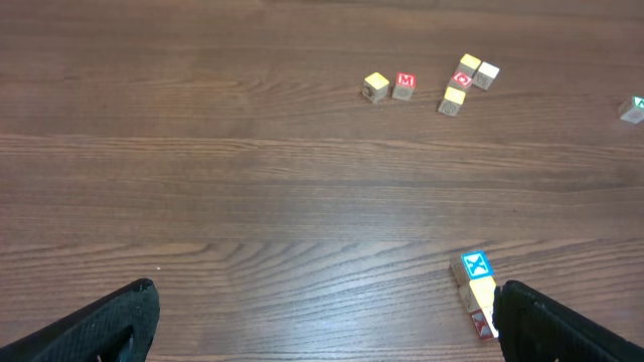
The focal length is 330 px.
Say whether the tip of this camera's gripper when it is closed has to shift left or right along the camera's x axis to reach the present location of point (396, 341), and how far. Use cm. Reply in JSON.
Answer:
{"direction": "right", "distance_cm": 8.1}

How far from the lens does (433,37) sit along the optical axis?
0.65m

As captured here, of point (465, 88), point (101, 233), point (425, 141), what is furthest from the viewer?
point (465, 88)

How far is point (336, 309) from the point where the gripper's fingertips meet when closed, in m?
0.29

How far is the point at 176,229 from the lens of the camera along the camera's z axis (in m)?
0.40

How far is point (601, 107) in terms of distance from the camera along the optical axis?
0.58m

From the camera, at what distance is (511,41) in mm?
665

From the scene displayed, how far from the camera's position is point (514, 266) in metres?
0.41

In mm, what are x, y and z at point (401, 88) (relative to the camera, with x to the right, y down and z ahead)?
(128, -151, 532)

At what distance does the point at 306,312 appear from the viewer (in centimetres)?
36.4

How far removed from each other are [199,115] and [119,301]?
46.2cm

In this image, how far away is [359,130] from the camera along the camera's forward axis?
50.8 centimetres

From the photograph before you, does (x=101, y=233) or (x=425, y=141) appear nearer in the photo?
(x=101, y=233)

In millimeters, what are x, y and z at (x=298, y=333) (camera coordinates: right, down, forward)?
(-27, 164, 352)

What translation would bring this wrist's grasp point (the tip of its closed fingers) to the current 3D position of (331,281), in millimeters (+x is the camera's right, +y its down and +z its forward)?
(10, 83, 288)

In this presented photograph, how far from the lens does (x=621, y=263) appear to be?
42.4cm

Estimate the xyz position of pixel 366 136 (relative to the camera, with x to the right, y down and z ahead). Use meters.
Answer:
(0.066, -0.070, 0.502)

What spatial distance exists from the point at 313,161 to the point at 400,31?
14.48 inches

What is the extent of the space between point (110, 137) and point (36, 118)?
0.12 metres

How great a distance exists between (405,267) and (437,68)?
38.8 cm

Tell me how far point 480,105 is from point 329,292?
41.2cm

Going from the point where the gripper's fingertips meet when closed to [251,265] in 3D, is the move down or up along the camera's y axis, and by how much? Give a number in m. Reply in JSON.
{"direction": "down", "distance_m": 0.065}

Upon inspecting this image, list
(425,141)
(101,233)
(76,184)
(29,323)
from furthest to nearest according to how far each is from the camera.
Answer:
(425,141)
(76,184)
(101,233)
(29,323)

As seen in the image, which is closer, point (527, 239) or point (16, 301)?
point (16, 301)

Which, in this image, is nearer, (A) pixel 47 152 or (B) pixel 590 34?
(A) pixel 47 152

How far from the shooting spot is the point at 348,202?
44.0cm

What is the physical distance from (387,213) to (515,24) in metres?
0.57
